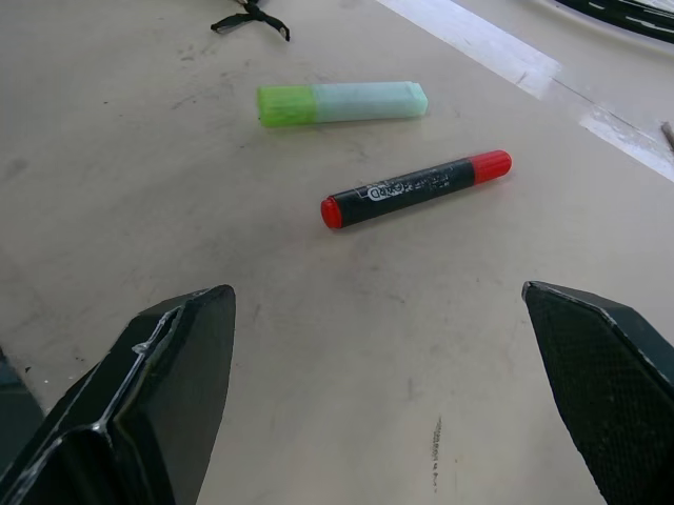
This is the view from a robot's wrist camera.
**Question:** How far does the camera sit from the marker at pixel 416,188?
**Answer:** 20.6 cm.

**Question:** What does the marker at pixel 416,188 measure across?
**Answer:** 1.5 cm.

